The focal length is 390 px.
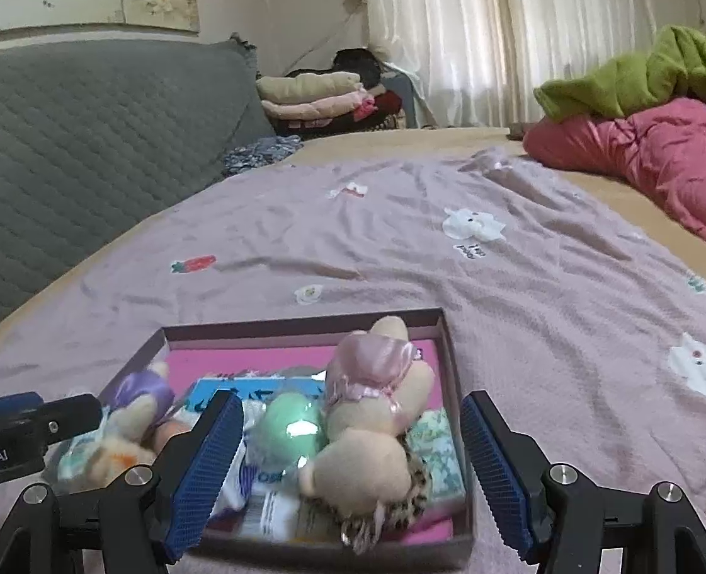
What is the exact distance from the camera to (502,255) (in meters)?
0.459

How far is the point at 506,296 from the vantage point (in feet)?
1.233

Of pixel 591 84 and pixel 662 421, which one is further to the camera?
pixel 591 84

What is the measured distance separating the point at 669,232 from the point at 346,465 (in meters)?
0.659

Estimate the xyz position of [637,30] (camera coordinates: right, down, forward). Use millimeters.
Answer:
(2096, -1915, 1816)

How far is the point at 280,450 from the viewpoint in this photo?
19.6 cm

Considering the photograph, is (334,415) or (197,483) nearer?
(197,483)

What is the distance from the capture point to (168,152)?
3.447ft

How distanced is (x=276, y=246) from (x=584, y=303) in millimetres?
431

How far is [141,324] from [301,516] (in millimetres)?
361

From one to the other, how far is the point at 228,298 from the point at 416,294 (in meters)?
0.236

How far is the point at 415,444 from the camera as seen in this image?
21.2cm

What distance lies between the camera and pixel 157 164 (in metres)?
1.001

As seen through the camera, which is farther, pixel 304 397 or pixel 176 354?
pixel 176 354

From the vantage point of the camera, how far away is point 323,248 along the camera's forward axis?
0.559m

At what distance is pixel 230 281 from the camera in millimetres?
514

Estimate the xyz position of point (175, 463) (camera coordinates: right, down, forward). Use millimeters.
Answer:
(-41, 41, 77)

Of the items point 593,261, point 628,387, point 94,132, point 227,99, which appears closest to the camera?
point 628,387

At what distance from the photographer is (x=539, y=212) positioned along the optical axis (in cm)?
55.0

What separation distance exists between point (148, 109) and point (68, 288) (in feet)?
2.234

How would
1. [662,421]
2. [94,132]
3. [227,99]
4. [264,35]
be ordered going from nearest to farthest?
[662,421]
[94,132]
[227,99]
[264,35]

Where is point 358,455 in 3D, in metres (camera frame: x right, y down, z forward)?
(0.002, 0.073, 0.157)

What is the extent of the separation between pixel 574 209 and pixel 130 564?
0.644m
